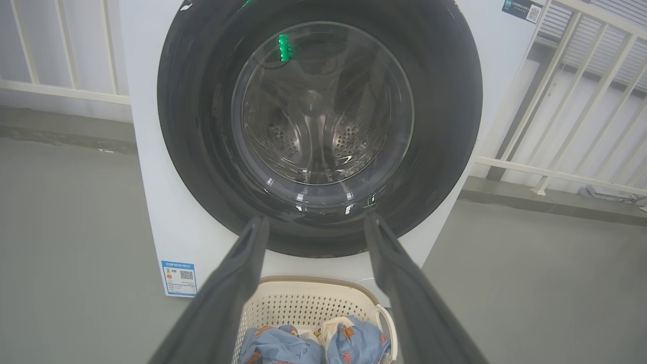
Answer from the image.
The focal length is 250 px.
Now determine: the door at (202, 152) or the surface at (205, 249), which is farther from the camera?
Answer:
surface at (205, 249)
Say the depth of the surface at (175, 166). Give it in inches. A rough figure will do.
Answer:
16
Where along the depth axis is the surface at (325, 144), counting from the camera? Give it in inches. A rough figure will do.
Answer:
19
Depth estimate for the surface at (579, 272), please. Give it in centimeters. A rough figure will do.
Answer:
101
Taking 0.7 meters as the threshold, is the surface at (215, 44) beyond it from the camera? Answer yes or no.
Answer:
no
